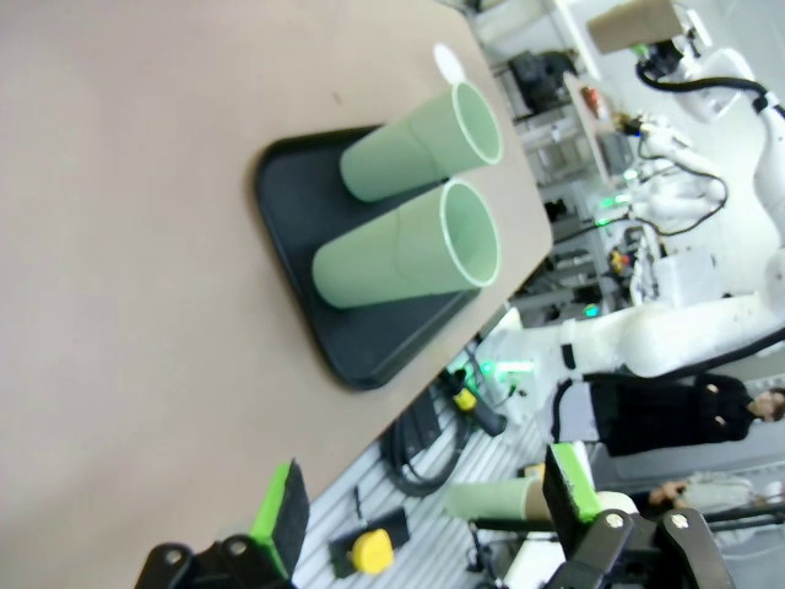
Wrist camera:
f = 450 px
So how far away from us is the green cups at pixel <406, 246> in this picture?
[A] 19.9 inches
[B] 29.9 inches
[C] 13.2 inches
[C]
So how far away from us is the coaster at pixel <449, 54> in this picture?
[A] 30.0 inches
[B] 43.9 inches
[A]
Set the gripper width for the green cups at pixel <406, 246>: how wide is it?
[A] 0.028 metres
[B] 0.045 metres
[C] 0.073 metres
[C]
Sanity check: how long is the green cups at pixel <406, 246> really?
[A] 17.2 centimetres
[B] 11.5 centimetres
[A]
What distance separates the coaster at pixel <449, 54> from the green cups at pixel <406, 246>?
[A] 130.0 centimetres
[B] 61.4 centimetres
[B]
